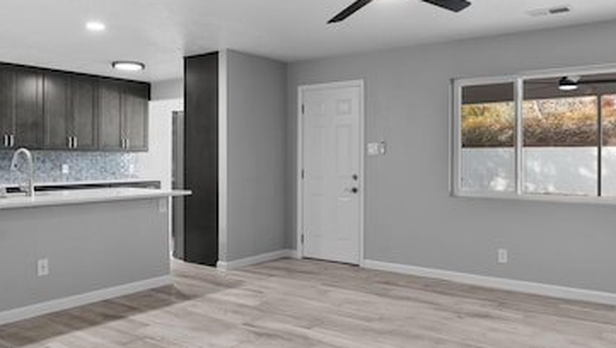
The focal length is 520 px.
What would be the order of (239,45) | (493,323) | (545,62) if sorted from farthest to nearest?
(239,45), (545,62), (493,323)

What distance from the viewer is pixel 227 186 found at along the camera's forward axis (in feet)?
18.9

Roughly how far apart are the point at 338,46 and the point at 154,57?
7.34 ft

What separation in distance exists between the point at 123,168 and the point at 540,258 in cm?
615

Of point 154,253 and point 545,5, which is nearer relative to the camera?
point 545,5

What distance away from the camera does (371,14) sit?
14.1ft

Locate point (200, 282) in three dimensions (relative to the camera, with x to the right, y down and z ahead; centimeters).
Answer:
(-105, 106, 519)

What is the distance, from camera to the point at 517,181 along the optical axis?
489 centimetres

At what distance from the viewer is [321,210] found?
6.22 meters

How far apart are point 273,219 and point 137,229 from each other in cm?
190

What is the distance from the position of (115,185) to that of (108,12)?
3582 millimetres

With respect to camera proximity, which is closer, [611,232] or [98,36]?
[611,232]

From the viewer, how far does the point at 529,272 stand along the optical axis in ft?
15.7

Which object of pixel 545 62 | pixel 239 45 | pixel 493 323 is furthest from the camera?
pixel 239 45

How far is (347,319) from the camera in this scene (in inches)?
156

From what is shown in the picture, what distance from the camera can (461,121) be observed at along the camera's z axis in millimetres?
5232

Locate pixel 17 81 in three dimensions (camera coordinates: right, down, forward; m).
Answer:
(-3.61, -1.16, 6.60)

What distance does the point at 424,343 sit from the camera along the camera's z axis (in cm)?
343

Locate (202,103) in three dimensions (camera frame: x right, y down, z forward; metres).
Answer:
(-1.20, -0.81, 5.97)

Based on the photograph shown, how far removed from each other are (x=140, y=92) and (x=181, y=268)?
331 centimetres

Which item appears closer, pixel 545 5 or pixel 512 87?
pixel 545 5

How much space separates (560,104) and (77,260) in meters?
4.50

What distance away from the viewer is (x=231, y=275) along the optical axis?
18.0 feet
